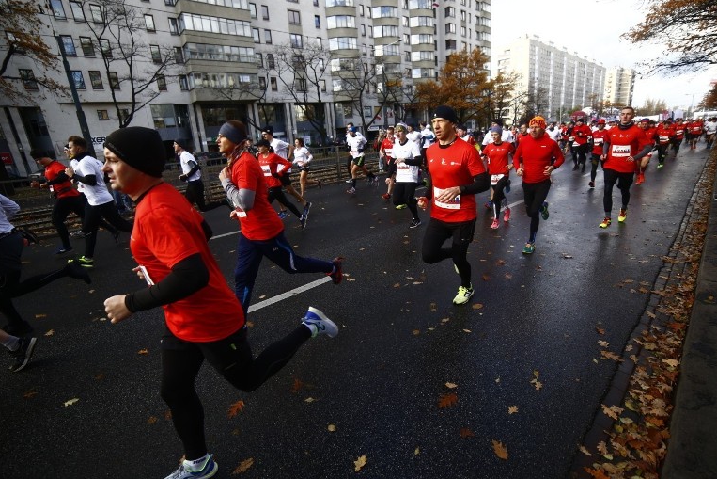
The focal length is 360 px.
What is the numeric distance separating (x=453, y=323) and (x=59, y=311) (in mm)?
5407

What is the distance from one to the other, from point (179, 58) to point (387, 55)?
2893 centimetres

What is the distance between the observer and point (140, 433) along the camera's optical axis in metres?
2.83

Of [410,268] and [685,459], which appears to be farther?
[410,268]

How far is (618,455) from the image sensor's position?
232 cm

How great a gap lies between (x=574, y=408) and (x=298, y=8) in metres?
54.1

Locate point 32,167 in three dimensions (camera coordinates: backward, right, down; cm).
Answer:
(-3486, -3129, -689)

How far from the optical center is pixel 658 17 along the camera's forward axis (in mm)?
13574

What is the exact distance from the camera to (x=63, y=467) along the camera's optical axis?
2.59 m

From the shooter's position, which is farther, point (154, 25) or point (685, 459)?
point (154, 25)

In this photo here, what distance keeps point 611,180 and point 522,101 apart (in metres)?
67.4

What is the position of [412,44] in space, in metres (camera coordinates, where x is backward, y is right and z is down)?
(-57.24, 8.76, -31.50)

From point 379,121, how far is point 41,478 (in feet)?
187

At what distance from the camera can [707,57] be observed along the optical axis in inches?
663

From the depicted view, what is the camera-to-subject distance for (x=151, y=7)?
1420 inches

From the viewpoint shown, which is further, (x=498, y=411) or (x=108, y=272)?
(x=108, y=272)

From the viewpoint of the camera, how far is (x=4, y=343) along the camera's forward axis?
11.9ft

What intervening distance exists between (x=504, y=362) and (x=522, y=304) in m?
1.29

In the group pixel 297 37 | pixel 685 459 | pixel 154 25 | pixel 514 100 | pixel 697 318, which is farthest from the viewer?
pixel 514 100

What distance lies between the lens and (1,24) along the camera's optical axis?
20.4m

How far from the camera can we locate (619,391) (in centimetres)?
287

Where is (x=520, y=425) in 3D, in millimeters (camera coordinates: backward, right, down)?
(-2622, 1194, 1367)

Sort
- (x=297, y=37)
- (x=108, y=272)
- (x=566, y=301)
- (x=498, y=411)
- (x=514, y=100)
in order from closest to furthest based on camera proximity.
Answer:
1. (x=498, y=411)
2. (x=566, y=301)
3. (x=108, y=272)
4. (x=297, y=37)
5. (x=514, y=100)
